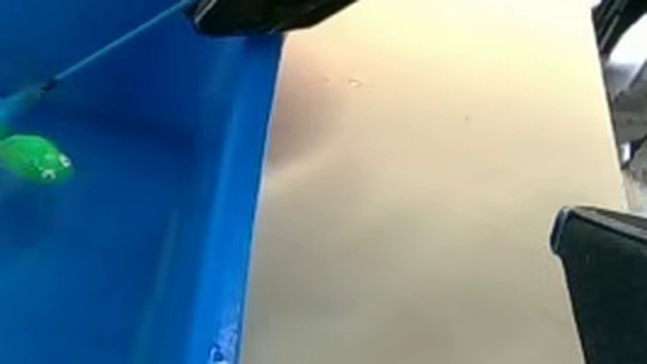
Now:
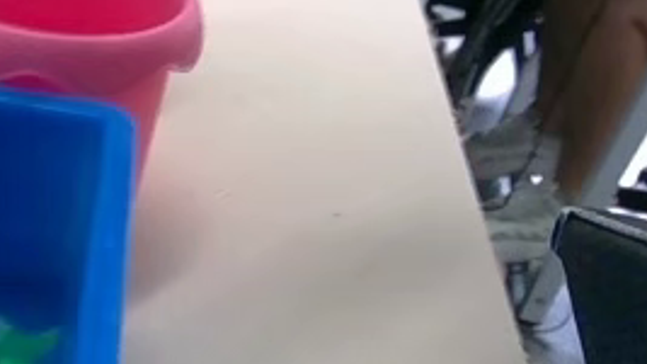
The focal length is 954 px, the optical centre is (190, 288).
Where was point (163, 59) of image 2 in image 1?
out of view
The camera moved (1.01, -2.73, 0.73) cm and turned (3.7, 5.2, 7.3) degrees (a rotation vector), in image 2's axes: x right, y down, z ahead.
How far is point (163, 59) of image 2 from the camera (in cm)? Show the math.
Match in image 1: out of view, so can't triangulate
Depth by eye: about 32.2 cm
